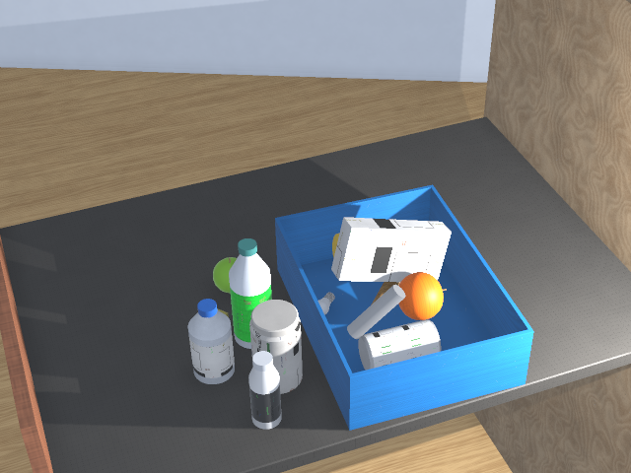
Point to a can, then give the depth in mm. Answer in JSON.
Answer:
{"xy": [398, 344], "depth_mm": 1664}

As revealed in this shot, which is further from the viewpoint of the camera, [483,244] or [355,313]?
[483,244]

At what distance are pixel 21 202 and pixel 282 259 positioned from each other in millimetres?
1937

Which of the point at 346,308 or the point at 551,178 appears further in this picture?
the point at 551,178

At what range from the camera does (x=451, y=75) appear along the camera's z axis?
407.5 cm

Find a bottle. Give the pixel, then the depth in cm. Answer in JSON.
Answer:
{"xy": [247, 289], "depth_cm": 166.3}

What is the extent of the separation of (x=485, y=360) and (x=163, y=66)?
283.8 cm

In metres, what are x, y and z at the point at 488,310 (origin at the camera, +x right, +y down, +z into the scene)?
(0.291, 0.125, 1.748)

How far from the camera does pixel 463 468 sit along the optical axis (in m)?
2.64

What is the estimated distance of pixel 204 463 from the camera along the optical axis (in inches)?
61.63

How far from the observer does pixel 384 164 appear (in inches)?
84.87

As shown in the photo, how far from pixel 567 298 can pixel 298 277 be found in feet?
1.59

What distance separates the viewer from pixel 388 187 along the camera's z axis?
209.2 centimetres

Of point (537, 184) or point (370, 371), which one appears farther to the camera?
point (537, 184)

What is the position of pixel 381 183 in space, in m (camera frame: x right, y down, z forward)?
(0.133, -0.107, 2.103)

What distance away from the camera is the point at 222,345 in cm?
164.2

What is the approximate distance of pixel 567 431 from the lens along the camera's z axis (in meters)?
2.28

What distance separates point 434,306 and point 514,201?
0.46 meters

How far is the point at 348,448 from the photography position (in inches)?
63.37
